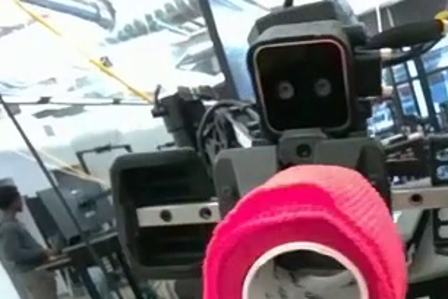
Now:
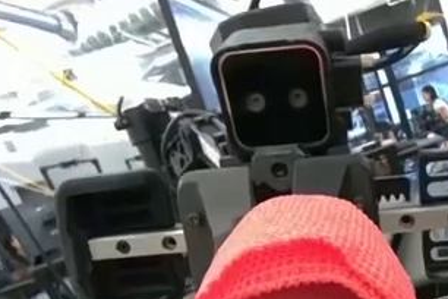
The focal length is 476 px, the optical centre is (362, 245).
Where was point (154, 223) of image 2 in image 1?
[193, 196]
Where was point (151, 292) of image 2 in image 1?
[190, 257]
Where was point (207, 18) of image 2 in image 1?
[239, 9]
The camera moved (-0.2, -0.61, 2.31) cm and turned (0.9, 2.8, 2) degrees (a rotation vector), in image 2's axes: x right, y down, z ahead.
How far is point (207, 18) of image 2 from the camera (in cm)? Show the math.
Match in image 1: (239, 9)
Lens distortion: small
Corrected for the turn = (239, 9) rotated by (-0.9, -2.8, -2) degrees = (207, 20)
Parallax in y = 20 - 18 = 2 px, too small to triangulate
Depth: about 89.6 cm
